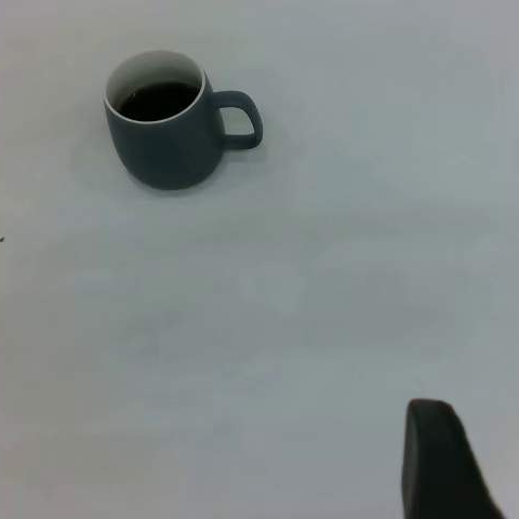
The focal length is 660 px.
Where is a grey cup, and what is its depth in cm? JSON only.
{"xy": [175, 151], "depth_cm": 53.2}
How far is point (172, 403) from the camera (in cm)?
48.2
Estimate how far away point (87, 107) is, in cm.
62.9
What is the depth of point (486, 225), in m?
0.548
